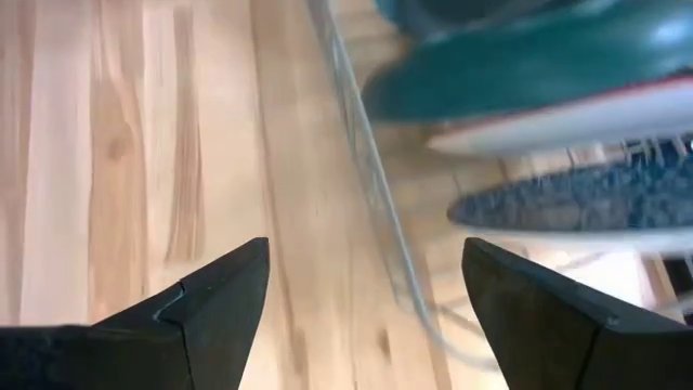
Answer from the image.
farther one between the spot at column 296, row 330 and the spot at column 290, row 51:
spot at column 290, row 51
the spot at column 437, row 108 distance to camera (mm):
190
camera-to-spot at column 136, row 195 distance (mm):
282
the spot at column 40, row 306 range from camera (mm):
253
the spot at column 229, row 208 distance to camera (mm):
289
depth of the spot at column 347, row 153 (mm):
314
